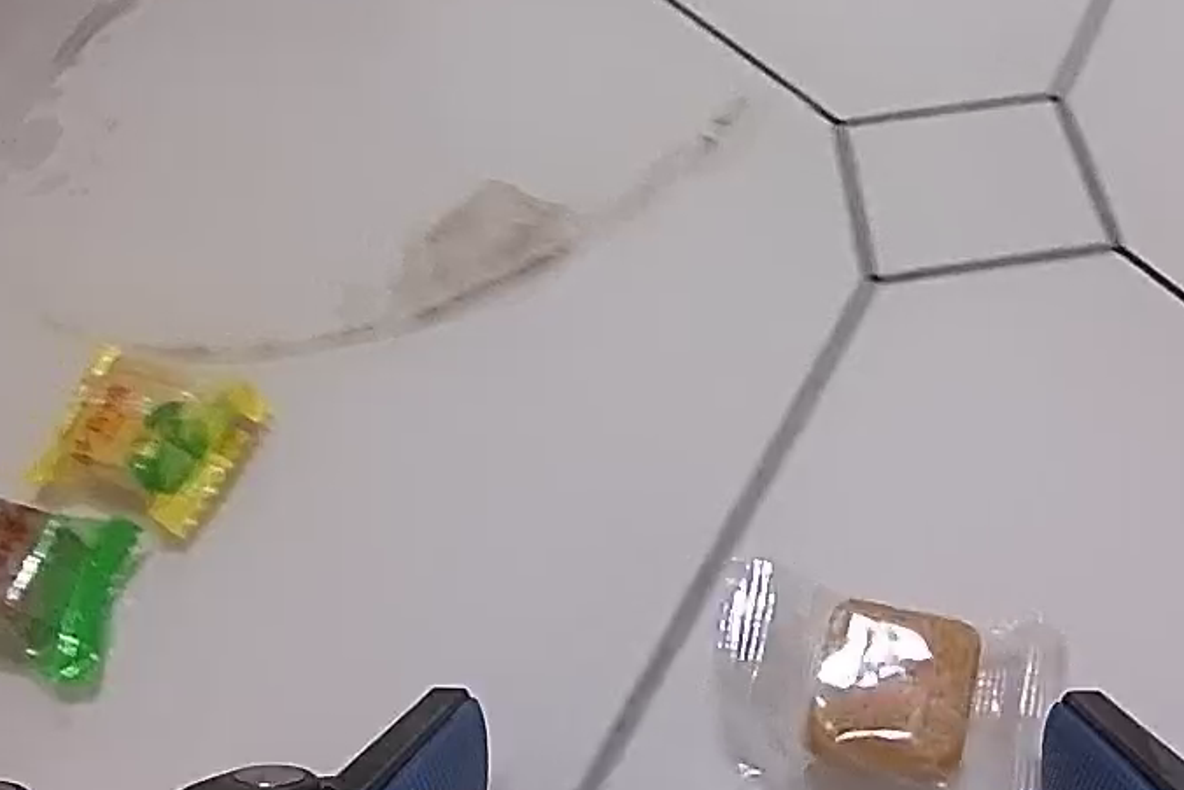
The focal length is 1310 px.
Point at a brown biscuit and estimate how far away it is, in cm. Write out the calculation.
Position in the image: (897, 673)
Edge pixels: (876, 772), (910, 611)
Size in pixels = √((910 - 876)² + (772 - 611)²) = 165 px
Real size ≈ 2.1 cm
Depth = focal length × real size / size in pixels = 1310 × 2.1 / 165 = 16.7 cm
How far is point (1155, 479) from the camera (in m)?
0.192
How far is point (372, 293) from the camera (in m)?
0.241
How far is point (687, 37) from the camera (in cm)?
28.0
